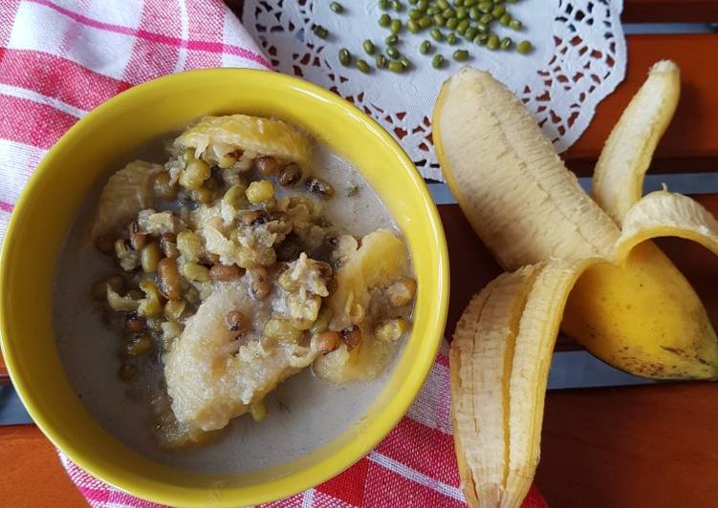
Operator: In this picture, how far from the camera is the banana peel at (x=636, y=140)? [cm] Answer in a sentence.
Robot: From the lens, the banana peel at (x=636, y=140) is about 36.0 centimetres away.
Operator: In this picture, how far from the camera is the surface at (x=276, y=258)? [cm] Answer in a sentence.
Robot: From the lens, the surface at (x=276, y=258) is about 30.7 centimetres away.
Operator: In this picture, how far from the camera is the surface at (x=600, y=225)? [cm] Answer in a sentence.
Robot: From the lens, the surface at (x=600, y=225) is about 34.4 centimetres away.
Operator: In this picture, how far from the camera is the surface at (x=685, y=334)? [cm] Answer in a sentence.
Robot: From the lens, the surface at (x=685, y=334) is about 34.2 centimetres away.
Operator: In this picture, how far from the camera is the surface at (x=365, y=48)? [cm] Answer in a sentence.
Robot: From the lens, the surface at (x=365, y=48) is about 38.5 centimetres away.
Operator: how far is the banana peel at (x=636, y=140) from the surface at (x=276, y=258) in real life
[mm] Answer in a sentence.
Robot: The vector from the surface at (x=276, y=258) to the banana peel at (x=636, y=140) has a length of 130 millimetres.
